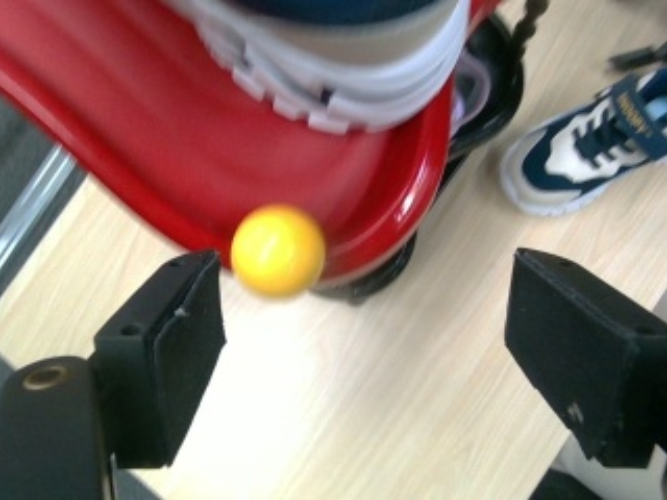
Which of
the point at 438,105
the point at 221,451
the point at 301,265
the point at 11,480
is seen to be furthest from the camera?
the point at 221,451

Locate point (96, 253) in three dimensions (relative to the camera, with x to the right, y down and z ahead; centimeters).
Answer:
(-28.0, 0.4, 52.6)

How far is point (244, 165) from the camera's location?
175 mm

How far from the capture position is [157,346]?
0.069 metres

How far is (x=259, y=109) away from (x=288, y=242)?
0.064 m

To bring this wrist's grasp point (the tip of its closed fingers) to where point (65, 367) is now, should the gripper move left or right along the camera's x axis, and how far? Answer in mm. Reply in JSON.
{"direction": "left", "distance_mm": 47}

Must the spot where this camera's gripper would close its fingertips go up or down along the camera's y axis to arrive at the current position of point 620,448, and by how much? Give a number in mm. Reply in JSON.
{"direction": "down", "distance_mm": 25}

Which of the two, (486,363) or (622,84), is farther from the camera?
(486,363)

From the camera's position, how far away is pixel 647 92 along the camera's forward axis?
42.8 cm

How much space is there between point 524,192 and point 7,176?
142.8 centimetres

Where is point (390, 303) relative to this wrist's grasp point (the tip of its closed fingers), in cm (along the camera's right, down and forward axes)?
(5.4, 4.9, 36.9)

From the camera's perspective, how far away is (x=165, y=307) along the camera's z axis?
0.077 meters

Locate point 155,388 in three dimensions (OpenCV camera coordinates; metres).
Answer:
(-0.028, 0.022, 0.070)

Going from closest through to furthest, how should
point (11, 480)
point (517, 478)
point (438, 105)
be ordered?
point (11, 480) < point (438, 105) < point (517, 478)

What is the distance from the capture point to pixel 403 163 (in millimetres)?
179

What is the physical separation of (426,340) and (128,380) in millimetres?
432

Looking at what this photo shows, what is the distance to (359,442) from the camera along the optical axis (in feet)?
1.544

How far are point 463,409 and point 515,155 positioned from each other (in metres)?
0.262

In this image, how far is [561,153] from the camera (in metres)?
0.431

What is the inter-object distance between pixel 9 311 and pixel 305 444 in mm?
387

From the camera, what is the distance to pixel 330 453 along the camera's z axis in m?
0.472

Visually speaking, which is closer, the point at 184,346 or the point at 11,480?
the point at 11,480

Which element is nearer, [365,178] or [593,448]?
[593,448]

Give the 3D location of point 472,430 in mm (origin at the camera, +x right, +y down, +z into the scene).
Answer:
(140, 183, 460)

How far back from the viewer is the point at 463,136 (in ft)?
1.266

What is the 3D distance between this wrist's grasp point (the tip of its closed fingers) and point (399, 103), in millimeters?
82

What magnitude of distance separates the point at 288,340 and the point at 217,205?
34.1cm
